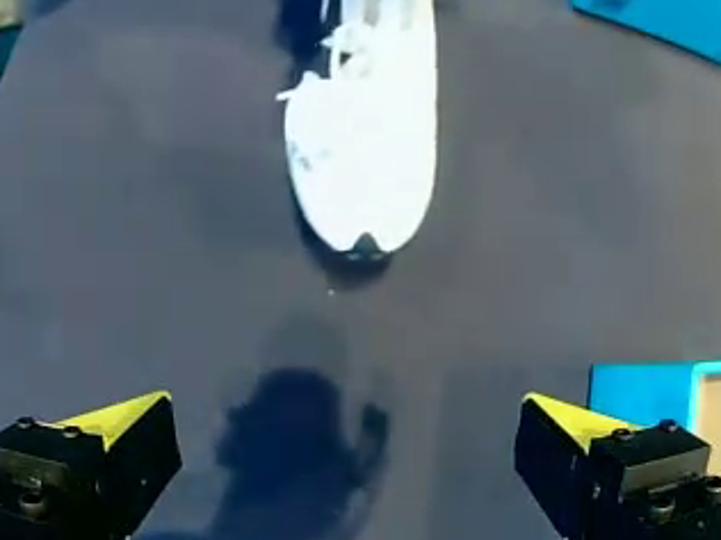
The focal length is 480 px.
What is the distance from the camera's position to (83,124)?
39.6 cm

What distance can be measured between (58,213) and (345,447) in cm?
33.3

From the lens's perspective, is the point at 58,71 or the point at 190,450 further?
the point at 58,71

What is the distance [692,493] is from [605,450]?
2.1 cm

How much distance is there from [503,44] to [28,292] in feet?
1.757

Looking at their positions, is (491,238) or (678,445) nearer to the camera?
(678,445)

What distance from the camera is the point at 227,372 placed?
14.94 inches

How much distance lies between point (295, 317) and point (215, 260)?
8.3 centimetres

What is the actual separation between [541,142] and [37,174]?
1.633 feet

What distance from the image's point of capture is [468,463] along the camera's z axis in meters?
0.388

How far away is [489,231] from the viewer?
42.0 centimetres

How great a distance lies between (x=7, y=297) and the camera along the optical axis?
364 mm

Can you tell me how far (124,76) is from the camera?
0.407 metres

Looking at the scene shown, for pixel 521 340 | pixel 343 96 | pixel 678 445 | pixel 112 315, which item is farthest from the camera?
pixel 521 340

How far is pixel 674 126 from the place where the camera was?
0.463 metres

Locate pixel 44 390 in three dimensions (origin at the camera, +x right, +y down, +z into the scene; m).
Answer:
(-0.282, 0.116, 0.357)

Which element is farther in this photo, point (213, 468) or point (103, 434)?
point (213, 468)

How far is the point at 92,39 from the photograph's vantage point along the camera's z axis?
0.410 m

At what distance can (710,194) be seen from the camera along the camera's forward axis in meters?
0.456

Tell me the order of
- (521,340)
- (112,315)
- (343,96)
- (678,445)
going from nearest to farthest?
(678,445) < (343,96) < (112,315) < (521,340)

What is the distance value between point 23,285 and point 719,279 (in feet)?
2.387

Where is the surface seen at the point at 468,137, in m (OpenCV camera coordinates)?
(0.102, -0.123, 0.432)

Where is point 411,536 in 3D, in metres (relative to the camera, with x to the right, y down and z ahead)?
(0.045, 0.234, 0.373)
